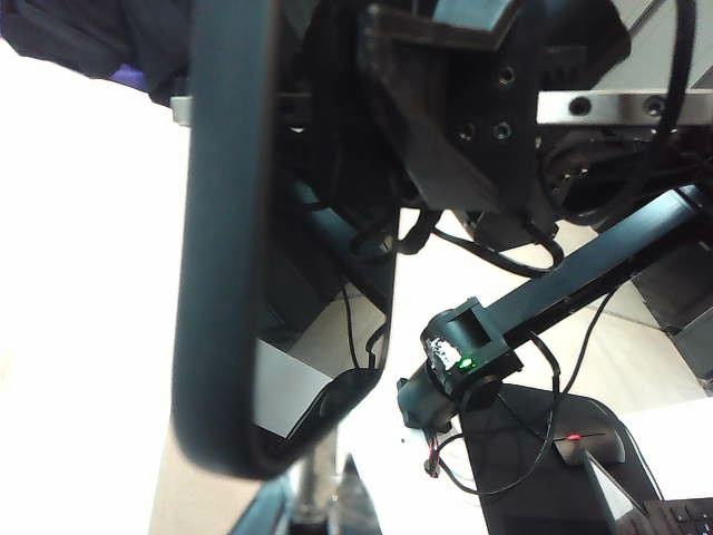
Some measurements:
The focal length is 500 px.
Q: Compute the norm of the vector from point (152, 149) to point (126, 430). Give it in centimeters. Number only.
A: 39.7
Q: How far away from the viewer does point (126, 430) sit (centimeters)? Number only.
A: 38.8
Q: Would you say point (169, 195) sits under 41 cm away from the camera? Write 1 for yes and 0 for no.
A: 0
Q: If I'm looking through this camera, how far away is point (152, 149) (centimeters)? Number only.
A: 65.7
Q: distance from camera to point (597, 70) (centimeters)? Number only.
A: 23.8
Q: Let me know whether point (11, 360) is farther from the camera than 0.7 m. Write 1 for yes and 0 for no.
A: 0
